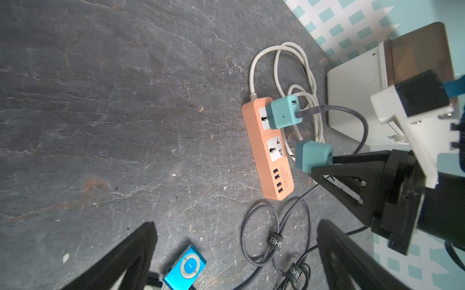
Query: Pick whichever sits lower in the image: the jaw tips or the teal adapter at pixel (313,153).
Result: the jaw tips
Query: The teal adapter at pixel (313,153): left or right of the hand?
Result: right
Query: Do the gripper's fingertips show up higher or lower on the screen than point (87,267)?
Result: higher
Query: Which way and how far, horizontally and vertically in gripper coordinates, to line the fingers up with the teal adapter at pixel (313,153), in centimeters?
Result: 11.1 right, 3.0 down
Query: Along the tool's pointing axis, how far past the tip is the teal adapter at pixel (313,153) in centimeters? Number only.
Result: 13.3
